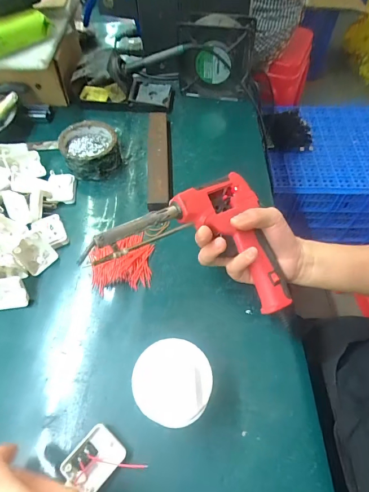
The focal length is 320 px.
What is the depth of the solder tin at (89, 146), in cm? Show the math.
Endpoints: (57, 148), (120, 148)
True span ≈ 9.4 cm
Apparent span = 120 - 57 = 63 px
Depth = focal length * true span / apparent span = 320 * 9.4 / 63 = 47.7 cm
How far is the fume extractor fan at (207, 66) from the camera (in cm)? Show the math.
Endpoints: (217, 13), (217, 99)
True span ≈ 14.2 cm
Apparent span = 99 - 13 = 86 px
Depth = focal length * true span / apparent span = 320 * 14.2 / 86 = 52.8 cm
